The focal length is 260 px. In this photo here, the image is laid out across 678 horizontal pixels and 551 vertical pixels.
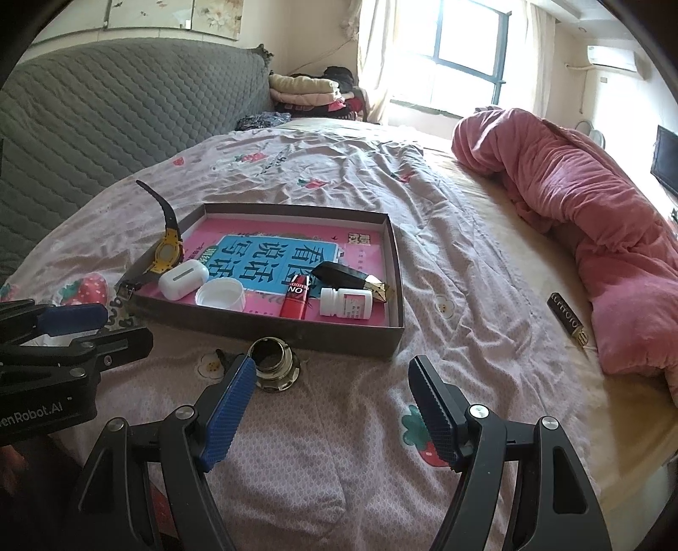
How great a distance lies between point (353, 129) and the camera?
126.7cm

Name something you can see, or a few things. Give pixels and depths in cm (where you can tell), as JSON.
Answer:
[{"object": "grey quilted headboard", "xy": [106, 106]}, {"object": "metal ring fitting", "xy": [273, 363]}, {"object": "shallow brown box tray", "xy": [393, 250], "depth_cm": 30.7}]

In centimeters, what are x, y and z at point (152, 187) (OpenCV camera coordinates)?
(-46.2, -26.2, 50.8)

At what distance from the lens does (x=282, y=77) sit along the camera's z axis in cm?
144.0

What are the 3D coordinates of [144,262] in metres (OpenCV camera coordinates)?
(-0.242, -0.036, 0.268)

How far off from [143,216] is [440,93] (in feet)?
11.89

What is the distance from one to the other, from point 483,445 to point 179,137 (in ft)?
4.02

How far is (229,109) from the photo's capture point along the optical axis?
42.45 inches

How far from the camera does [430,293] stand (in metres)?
0.28

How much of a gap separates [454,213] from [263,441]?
450 mm

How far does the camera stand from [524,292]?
318 mm

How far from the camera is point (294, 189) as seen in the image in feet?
1.65

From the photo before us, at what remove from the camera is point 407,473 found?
0.15 meters

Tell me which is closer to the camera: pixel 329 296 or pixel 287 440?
pixel 287 440

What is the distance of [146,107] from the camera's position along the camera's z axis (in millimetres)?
582

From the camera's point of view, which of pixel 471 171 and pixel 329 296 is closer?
pixel 329 296

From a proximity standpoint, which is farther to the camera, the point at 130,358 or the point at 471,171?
the point at 471,171

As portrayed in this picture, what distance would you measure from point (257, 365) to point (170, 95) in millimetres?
1138
